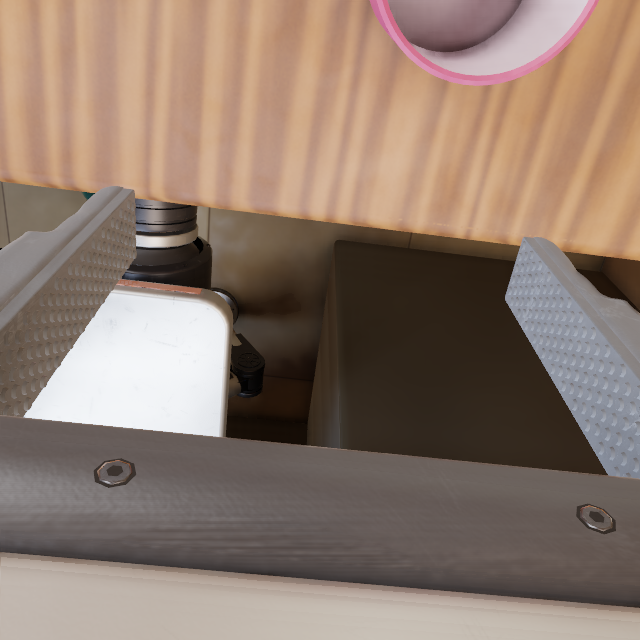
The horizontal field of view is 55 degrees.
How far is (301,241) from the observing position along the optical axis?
1.221 m

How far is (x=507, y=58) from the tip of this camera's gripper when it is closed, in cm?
14.3

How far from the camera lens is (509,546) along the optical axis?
0.069m

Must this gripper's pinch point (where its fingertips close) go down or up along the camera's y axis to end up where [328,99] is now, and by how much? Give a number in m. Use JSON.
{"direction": "up", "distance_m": 0.101}

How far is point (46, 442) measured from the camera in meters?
0.075

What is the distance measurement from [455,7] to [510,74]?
8.9 cm

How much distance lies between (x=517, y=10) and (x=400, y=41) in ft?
0.356

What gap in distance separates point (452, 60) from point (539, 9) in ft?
0.149

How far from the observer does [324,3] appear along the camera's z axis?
0.325 meters

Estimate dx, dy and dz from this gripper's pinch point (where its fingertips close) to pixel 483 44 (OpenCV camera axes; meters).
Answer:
(0.084, -0.121, 0.116)

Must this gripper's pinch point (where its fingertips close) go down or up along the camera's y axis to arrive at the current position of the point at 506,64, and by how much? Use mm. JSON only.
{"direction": "up", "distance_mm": 88}

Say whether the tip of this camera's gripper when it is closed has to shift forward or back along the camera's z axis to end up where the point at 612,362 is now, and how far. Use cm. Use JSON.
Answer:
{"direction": "back", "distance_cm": 6.6}

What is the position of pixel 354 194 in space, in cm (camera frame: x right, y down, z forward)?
(2.1, -7.7, 37.5)

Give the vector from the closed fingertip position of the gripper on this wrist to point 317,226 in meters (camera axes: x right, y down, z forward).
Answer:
(-0.008, -0.160, 0.998)

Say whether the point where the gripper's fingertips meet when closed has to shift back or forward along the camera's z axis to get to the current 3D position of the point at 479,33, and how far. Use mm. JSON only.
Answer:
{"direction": "forward", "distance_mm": 119}

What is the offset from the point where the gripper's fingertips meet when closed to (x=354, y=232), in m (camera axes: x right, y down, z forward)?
(0.066, -0.149, 1.004)

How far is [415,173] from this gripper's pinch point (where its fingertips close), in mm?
182

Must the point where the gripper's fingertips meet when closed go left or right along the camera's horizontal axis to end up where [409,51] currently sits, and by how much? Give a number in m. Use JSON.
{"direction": "right", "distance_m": 0.035}

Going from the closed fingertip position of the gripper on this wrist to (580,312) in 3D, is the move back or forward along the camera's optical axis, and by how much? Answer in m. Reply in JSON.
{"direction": "back", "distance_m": 0.049}

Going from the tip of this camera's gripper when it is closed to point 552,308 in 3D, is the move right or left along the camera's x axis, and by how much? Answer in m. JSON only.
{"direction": "right", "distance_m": 0.064}
